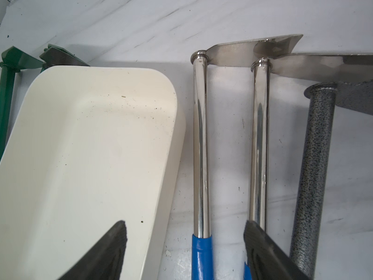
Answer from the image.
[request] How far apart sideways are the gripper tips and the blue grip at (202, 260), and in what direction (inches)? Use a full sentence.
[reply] The off-center distance of the blue grip at (202, 260) from the gripper centerline is 0.7 inches right.
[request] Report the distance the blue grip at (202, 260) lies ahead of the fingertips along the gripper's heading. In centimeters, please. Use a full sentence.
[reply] The fingertips would draw even with the blue grip at (202, 260) after a forward move of 4.6 centimeters.
